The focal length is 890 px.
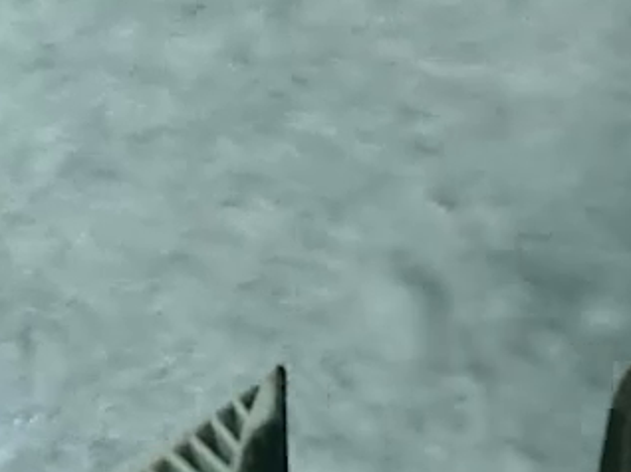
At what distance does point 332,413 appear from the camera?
0.207m

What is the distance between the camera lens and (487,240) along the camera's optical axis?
8.15 inches

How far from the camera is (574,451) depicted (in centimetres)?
19.8

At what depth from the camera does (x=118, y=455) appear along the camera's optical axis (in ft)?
0.703

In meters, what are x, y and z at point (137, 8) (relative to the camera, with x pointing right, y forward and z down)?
(-0.044, 0.230, -0.056)

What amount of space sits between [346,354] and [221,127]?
0.205ft

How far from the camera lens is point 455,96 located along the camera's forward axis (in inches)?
8.38

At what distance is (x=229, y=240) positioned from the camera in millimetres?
216

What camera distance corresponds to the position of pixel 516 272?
8.07 inches

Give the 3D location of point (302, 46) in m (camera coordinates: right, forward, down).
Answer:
(-0.003, 0.221, -0.046)

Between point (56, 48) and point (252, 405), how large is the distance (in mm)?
144

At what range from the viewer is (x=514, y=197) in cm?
20.7

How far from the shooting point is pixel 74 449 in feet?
0.711

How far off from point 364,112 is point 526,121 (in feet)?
0.127

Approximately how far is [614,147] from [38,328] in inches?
5.68

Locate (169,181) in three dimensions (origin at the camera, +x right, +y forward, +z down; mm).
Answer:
(-35, 220, -13)

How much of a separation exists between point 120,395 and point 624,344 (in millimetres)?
119

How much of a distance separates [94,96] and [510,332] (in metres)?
0.117
